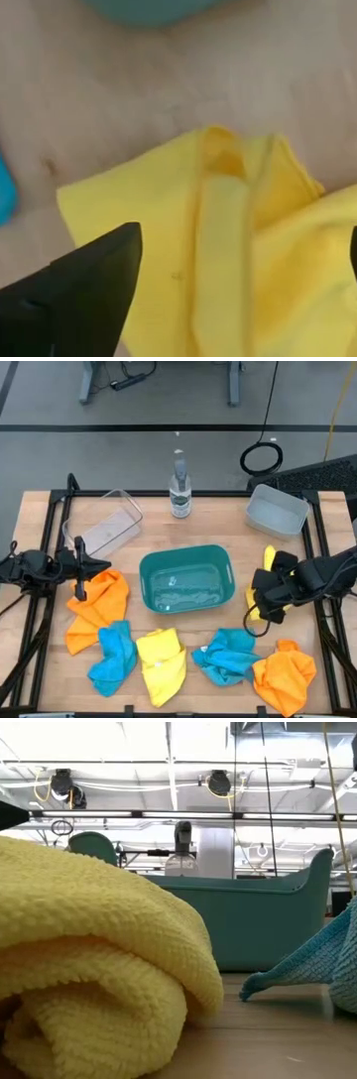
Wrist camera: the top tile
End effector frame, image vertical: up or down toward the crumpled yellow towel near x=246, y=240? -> Down.
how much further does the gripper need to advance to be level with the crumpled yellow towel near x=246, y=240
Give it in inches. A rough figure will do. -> 4 in.
